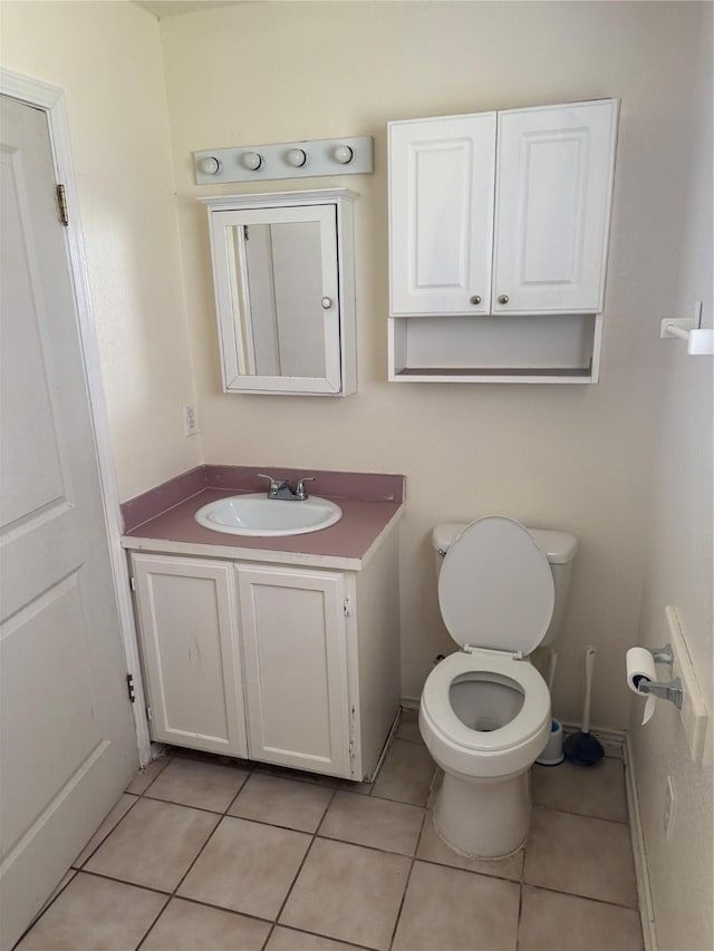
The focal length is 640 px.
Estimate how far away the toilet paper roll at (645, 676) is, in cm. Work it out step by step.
Opposite edges: (636, 646), (645, 725)
Actual span ≈ 14.8 cm
Span in the image = √((645 - 636)² + (725 - 646)²) = 80 px
Depth = focal length × actual span / span in the image = 640 × 14.8 / 80 = 118.4 cm
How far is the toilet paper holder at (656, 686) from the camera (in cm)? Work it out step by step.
Opposite edges: (667, 644), (667, 701)
Actual span ≈ 10.6 cm
Span in the image = 701 - 644 = 57 px
Depth = focal length × actual span / span in the image = 640 × 10.6 / 57 = 119.0 cm
